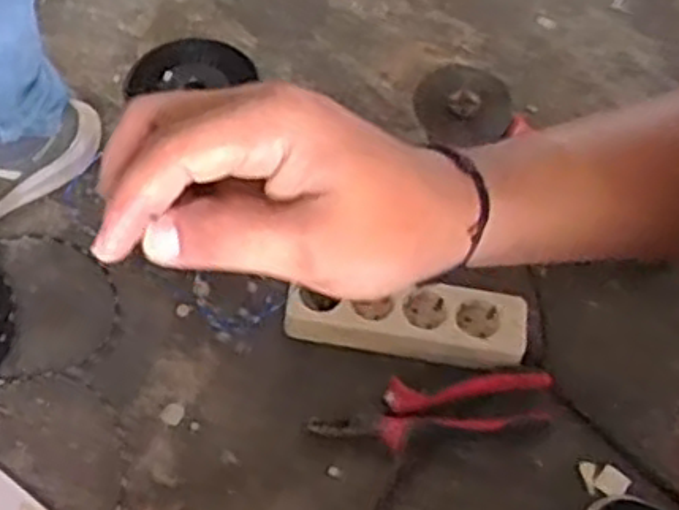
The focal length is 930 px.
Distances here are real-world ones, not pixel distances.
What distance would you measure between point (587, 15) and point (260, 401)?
1.929 feet

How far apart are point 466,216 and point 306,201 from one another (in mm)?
59

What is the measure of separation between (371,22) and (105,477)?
1.846 ft

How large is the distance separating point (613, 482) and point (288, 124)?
1.905ft

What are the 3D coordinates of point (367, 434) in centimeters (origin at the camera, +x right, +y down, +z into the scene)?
(2.2, 14.4, 77.1)

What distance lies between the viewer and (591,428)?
31.19 inches

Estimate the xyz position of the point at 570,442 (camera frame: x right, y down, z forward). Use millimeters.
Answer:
(185, 150, 786)

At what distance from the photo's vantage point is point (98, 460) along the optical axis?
74.8 cm

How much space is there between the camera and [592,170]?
1.181 feet

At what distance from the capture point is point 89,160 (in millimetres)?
874

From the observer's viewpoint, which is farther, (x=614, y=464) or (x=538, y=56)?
(x=538, y=56)

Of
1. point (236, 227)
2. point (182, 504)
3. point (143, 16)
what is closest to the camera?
point (236, 227)

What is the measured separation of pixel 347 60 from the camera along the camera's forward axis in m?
1.005

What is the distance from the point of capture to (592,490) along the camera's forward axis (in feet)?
2.562

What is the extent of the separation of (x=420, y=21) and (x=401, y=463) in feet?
1.648

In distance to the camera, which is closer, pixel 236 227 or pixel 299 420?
pixel 236 227

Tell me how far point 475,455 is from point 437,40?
46.5 centimetres

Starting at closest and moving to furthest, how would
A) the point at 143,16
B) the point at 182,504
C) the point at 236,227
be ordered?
the point at 236,227 < the point at 182,504 < the point at 143,16

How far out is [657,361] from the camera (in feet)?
2.731

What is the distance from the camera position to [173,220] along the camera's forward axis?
12.01 inches

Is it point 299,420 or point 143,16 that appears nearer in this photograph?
point 299,420

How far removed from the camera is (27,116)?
77.1cm

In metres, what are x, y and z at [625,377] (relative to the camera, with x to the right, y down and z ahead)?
(0.244, 0.104, 0.838)
